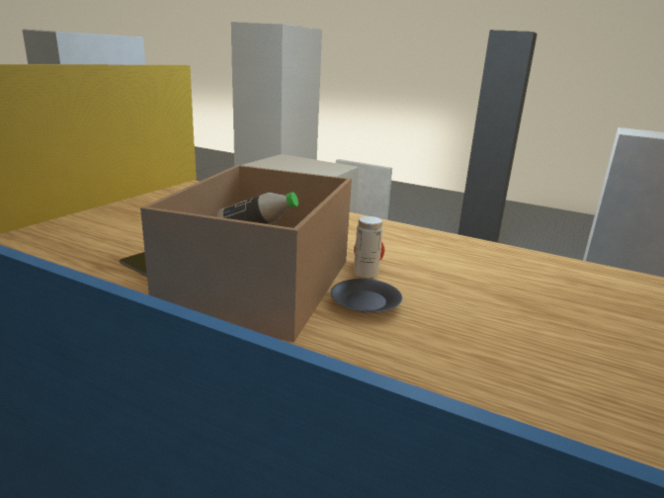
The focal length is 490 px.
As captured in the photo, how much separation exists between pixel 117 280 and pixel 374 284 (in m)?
0.580

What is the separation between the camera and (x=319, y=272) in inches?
40.26

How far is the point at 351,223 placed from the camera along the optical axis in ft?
5.108

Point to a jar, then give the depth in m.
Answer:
(368, 247), 1.148 m

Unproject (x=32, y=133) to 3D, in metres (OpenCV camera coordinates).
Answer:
(-0.809, -0.310, 1.348)

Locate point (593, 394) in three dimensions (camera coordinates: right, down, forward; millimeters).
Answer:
(435, 243, 812)

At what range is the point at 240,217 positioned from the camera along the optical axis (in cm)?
105.1

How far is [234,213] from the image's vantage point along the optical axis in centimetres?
105.5

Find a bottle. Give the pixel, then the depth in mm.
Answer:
(260, 208), 1033 mm

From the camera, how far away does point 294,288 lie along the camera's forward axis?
87.4 cm

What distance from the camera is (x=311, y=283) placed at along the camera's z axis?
0.974m

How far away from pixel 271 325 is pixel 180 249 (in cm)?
21.7

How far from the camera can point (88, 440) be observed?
77.0 cm

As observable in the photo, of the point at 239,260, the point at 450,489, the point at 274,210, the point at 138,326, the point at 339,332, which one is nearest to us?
the point at 450,489

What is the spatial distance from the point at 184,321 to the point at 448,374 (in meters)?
0.476

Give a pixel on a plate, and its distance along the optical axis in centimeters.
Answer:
[366,294], 109.8 centimeters

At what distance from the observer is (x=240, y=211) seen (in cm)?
105.0

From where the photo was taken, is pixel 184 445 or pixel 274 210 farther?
pixel 274 210

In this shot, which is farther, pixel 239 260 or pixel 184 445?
pixel 239 260

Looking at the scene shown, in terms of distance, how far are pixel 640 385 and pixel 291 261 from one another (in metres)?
0.641
